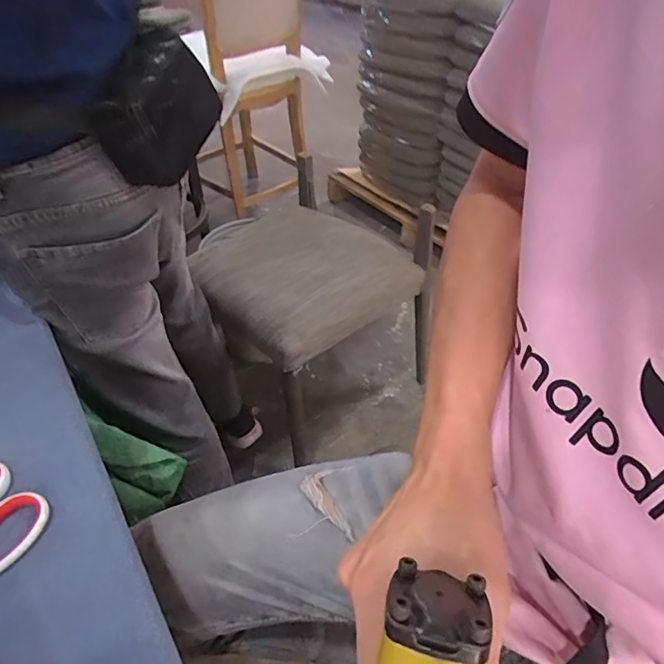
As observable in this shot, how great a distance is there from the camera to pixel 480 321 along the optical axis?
0.34 meters

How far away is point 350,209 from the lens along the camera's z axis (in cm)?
210.0

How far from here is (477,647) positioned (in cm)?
19.3

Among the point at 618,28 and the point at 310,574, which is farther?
the point at 310,574

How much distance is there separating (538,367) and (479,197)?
0.490 feet

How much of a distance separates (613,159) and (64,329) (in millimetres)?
599

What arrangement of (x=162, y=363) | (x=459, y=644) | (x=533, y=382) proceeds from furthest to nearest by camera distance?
(x=162, y=363)
(x=533, y=382)
(x=459, y=644)

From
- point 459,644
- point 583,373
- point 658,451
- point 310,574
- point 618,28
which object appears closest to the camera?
point 459,644

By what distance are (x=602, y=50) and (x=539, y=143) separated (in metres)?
0.05

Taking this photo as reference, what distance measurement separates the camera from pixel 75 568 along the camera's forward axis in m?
0.37

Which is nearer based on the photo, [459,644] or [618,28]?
[459,644]

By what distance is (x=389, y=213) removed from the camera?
80.77 inches

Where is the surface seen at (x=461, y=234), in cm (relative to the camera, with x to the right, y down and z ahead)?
(10.1, -7.6, 39.5)

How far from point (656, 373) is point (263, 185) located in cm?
257.9

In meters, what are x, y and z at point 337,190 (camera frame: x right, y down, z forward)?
(0.022, -0.607, 2.165)

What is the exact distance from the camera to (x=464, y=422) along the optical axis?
30.9 cm

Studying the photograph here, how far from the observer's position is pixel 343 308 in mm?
1044

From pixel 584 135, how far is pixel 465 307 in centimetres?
13.9

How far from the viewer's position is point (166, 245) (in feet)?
2.33

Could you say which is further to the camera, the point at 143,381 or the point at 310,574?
the point at 143,381

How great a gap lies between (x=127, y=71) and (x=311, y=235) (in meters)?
0.74

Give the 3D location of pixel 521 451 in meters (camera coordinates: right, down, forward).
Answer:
(0.128, 0.081, 0.343)

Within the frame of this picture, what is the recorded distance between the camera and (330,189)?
7.109 feet
